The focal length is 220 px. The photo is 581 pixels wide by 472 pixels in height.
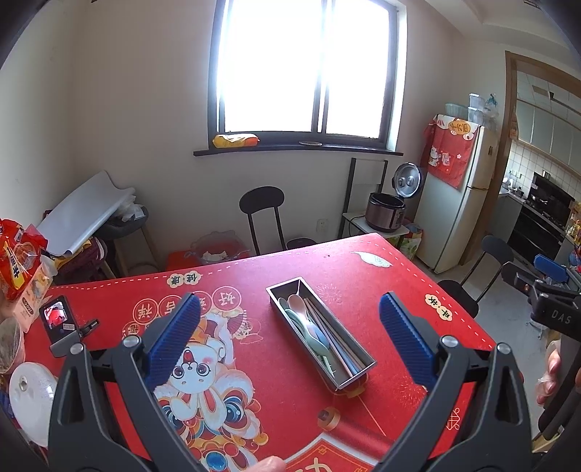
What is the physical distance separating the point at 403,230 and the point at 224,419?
1.610m

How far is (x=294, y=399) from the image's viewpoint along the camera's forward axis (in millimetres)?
324

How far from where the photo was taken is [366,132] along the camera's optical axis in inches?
63.52

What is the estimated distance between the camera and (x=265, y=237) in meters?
1.532

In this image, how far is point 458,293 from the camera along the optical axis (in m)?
0.949

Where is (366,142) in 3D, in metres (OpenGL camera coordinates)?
(0.614, 0.734, -1.639)

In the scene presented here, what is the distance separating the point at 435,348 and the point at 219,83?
1379mm

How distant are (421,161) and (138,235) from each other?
2254mm

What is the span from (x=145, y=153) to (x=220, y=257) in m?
0.752

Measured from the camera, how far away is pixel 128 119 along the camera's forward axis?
832mm

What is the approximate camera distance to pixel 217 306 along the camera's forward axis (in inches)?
19.84

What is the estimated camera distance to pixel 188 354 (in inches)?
14.99

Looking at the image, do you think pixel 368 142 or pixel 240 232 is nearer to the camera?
pixel 240 232

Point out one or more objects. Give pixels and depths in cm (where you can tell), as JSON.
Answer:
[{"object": "stand", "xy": [60, 323]}, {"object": "long steel utensil tray", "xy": [354, 378], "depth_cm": 32.6}, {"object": "red printed tablecloth", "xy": [291, 381], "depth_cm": 35.8}, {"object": "blue spoon", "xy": [318, 336], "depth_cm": 43.2}, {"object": "white lid", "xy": [31, 403]}, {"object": "pink spoon", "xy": [296, 301], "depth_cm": 50.6}]

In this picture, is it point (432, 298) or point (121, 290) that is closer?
point (121, 290)

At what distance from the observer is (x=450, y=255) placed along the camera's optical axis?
1.665m

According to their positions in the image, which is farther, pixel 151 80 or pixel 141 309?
pixel 151 80

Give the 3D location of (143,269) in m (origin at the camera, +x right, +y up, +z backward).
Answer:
(-0.932, -0.232, -1.188)
